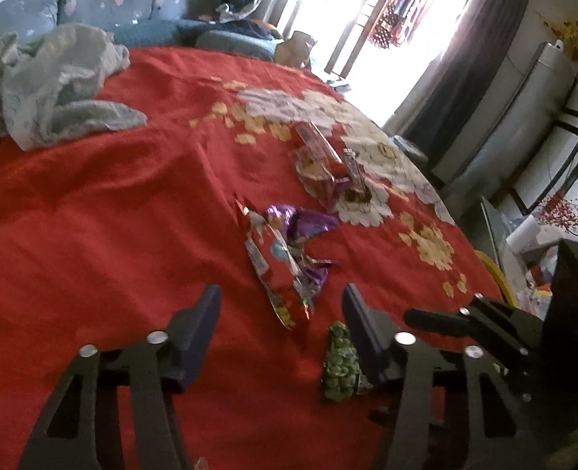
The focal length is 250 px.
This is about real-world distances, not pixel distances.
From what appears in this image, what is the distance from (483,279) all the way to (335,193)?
25.3 centimetres

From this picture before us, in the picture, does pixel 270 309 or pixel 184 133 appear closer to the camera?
pixel 270 309

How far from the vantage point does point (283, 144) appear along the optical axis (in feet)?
0.914

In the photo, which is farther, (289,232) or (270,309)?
(289,232)

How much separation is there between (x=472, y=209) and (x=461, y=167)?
2.214 feet

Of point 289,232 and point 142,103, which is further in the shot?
point 142,103

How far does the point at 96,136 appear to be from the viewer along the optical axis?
17.0 cm

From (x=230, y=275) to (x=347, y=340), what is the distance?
81mm

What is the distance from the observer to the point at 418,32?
175.9cm

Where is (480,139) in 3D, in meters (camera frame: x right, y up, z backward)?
(1.568, 0.755, -1.489)

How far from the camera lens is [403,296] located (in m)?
0.195

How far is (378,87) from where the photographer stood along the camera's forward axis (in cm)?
227.9

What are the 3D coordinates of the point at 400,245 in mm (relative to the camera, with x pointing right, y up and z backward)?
(115, -12, -240)

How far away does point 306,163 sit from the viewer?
25.1cm

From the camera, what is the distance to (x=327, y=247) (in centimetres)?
20.2

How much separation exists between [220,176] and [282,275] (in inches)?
4.13

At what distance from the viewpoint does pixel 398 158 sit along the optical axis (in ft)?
1.262
